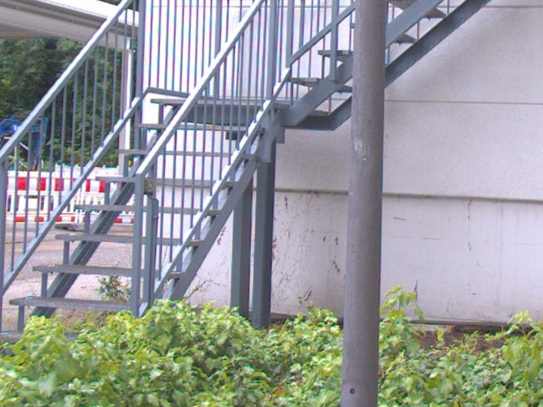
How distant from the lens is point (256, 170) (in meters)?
8.81

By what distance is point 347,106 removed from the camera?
33.7 feet

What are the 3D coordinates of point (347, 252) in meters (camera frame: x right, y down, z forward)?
(0.65, 0.40, 10.38)

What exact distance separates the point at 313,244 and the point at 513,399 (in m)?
5.35

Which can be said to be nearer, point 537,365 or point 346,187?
point 537,365

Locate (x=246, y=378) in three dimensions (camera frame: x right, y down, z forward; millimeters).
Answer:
(-106, 748, 5494)

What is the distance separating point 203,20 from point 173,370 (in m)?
5.95

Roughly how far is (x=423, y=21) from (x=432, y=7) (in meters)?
0.12

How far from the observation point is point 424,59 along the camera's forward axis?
9790 millimetres

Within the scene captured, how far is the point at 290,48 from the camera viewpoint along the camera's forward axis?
34.4 ft

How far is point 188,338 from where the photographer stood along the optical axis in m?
6.31

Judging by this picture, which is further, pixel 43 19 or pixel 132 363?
pixel 43 19

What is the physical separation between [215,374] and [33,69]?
3334 centimetres

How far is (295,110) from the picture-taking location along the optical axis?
9808mm

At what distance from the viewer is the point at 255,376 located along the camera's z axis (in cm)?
642

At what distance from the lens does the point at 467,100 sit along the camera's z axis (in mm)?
9845

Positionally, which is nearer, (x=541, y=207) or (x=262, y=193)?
(x=541, y=207)

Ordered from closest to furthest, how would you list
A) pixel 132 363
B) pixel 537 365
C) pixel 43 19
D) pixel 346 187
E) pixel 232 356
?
pixel 537 365 → pixel 132 363 → pixel 232 356 → pixel 346 187 → pixel 43 19

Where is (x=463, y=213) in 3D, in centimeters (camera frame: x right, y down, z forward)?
(160, 8, 996)

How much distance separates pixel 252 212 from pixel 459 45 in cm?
215

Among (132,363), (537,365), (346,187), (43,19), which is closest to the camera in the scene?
(537,365)

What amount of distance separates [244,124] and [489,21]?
2.21 meters

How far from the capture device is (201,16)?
35.3 feet
